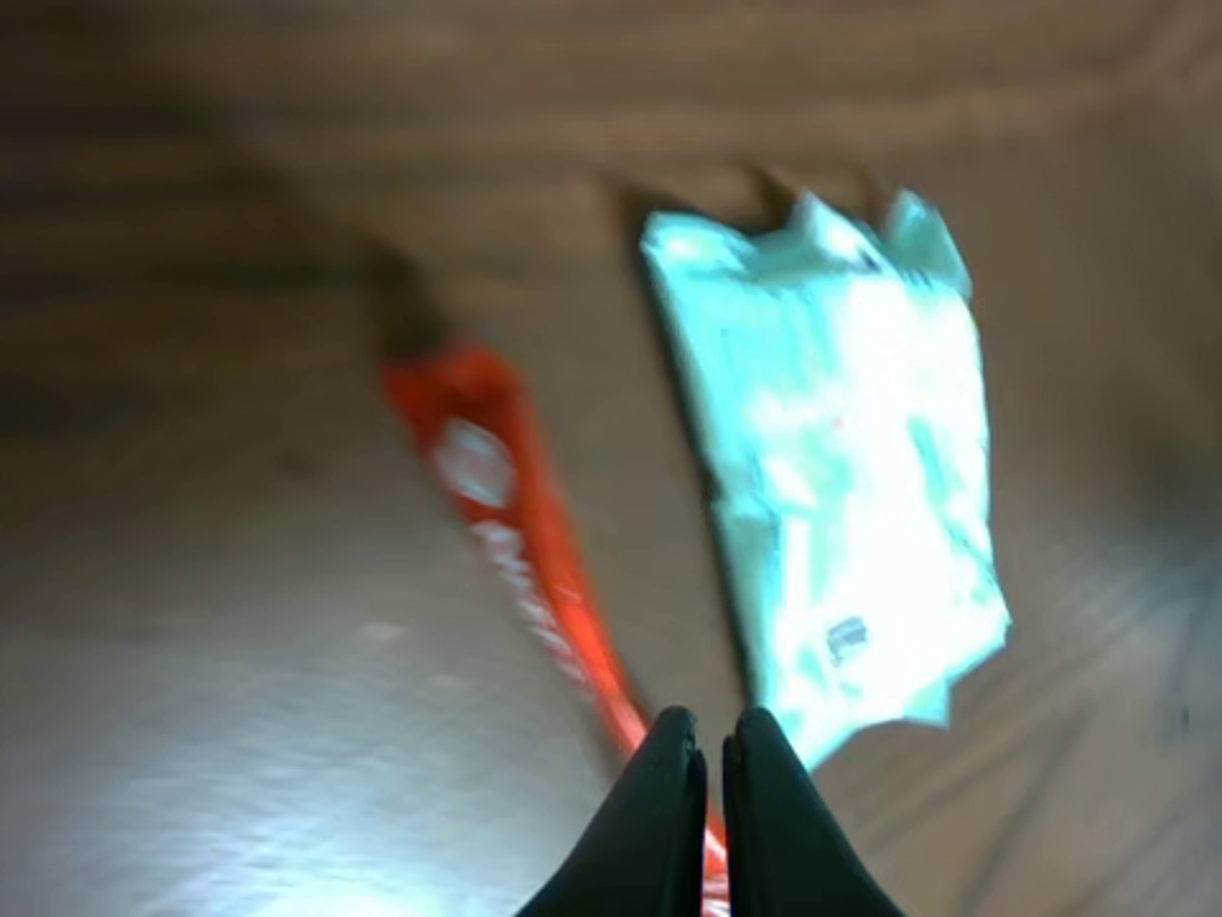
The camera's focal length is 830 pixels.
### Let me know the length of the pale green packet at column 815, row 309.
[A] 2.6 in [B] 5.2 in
[B] 5.2 in

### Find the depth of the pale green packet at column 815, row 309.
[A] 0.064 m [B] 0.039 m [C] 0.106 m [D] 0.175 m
[D] 0.175 m

